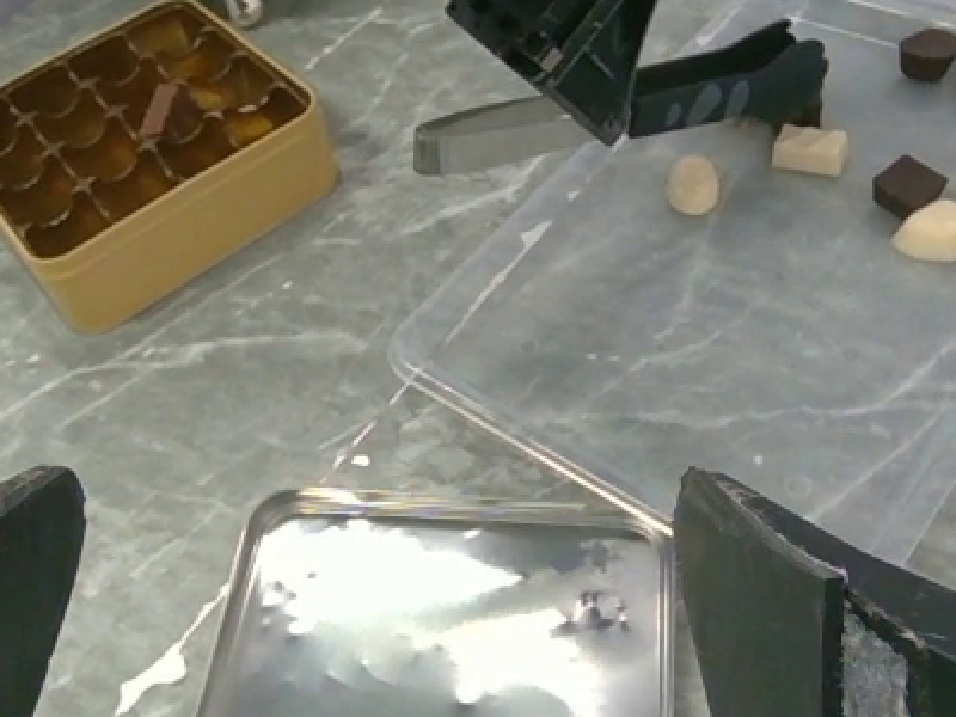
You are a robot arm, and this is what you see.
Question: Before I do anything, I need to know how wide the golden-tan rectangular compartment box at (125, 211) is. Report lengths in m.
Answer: Somewhere near 0.185 metres.

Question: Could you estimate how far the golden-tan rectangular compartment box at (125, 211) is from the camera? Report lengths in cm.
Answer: The camera is 57.2 centimetres from the golden-tan rectangular compartment box at (125, 211).

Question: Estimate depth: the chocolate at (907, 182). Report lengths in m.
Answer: The chocolate at (907, 182) sits about 0.516 metres away.

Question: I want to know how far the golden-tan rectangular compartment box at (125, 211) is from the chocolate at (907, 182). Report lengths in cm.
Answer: Roughly 41.0 centimetres.

